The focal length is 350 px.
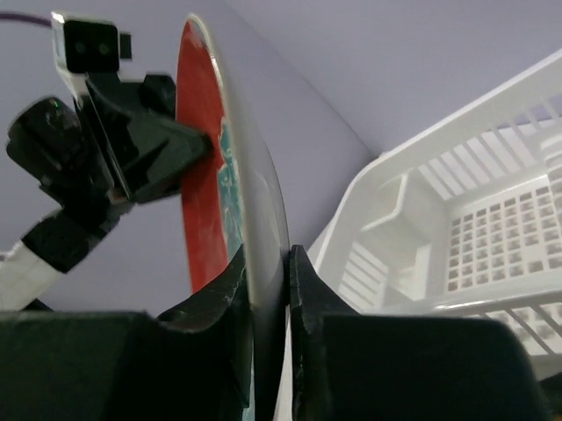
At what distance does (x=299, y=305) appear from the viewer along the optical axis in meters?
0.081

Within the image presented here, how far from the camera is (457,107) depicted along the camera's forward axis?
0.645 meters

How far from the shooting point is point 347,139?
0.980 metres

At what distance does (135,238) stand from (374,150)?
26.50 inches

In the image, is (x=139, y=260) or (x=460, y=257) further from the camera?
(x=139, y=260)

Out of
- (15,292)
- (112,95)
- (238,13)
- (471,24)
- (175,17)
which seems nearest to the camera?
(112,95)

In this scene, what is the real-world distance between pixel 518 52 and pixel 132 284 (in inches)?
33.63

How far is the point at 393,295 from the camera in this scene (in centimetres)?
40.2

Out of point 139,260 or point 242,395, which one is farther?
point 139,260

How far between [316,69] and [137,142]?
70.9cm

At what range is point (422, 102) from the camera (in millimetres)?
699

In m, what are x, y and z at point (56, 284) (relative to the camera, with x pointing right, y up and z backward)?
(-0.503, -0.166, -0.739)

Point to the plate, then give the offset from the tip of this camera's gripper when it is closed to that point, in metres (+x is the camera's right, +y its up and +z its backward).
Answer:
(203,202), offset (-0.054, 0.023, -0.094)

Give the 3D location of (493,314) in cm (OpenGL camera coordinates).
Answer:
(18.2, -9.5, -30.4)

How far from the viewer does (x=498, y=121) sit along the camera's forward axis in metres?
0.456

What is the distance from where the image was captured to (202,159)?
22.8cm

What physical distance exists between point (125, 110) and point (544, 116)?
1.576ft

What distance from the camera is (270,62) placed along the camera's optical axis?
2.937ft
